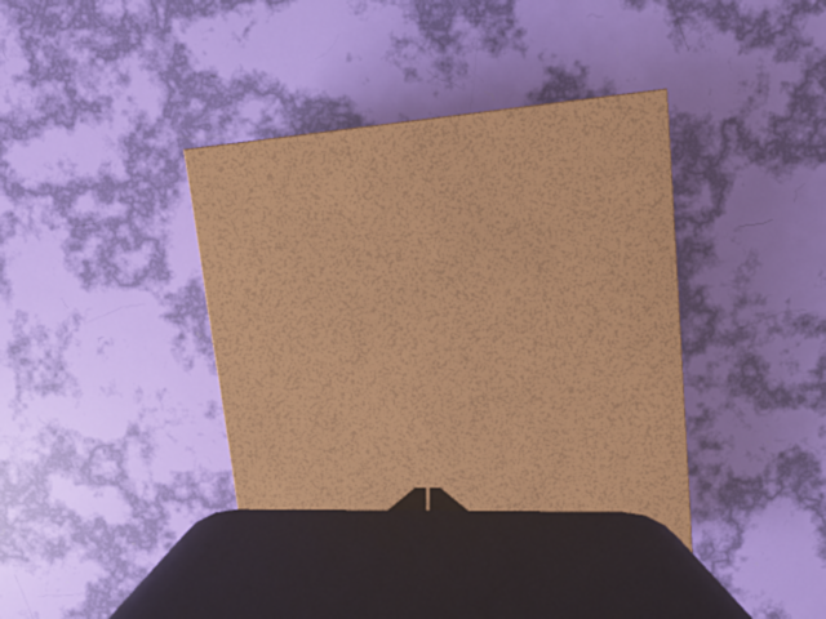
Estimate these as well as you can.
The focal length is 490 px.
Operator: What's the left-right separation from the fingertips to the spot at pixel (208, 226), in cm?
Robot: Left by 8.7 cm.
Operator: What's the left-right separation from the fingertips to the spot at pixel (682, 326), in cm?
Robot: Right by 12.4 cm.
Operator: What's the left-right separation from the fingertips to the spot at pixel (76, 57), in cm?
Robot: Left by 17.1 cm.
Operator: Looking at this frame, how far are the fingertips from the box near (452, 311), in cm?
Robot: ~7.6 cm.
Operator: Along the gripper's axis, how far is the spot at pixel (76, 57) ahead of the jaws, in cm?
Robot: ~10.7 cm.
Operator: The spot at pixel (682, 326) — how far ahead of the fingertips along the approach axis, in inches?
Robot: ~4.1 in.
